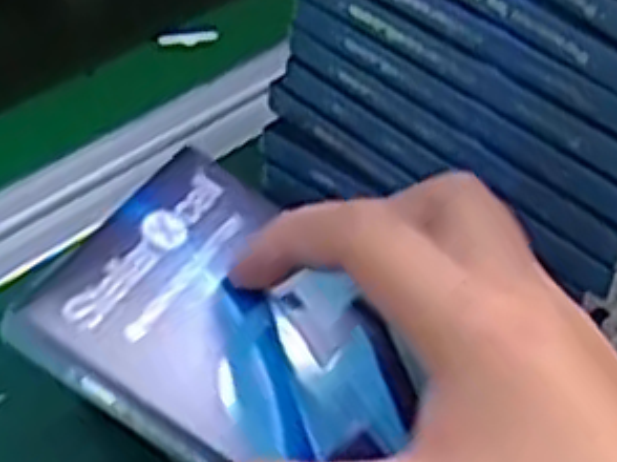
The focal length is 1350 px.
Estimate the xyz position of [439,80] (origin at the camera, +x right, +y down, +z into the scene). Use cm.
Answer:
(3.8, -4.4, 39.2)

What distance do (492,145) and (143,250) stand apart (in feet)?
0.347

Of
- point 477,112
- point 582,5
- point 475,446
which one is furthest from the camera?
point 477,112

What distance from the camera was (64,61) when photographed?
0.982m

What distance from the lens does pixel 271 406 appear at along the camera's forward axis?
335 mm

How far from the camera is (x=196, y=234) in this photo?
0.358 meters

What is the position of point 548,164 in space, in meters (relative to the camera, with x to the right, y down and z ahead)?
(0.067, -0.018, 0.374)

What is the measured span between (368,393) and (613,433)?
72mm

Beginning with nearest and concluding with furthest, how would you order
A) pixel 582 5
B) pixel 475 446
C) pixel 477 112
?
pixel 475 446 < pixel 582 5 < pixel 477 112

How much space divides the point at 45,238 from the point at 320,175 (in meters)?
0.111

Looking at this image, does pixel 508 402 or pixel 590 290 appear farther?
pixel 590 290

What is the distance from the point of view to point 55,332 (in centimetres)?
32.5

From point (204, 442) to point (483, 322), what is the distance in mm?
73

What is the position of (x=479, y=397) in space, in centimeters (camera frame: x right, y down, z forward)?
(3.7, 3.6, 29.3)

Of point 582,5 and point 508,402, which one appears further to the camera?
point 582,5

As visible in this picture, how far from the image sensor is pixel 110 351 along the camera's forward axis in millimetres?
327

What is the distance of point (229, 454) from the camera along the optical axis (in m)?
0.322

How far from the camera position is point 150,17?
965 mm

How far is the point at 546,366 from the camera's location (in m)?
0.295

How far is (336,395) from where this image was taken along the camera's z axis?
34.3cm

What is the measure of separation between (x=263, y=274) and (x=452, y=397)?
0.223 ft
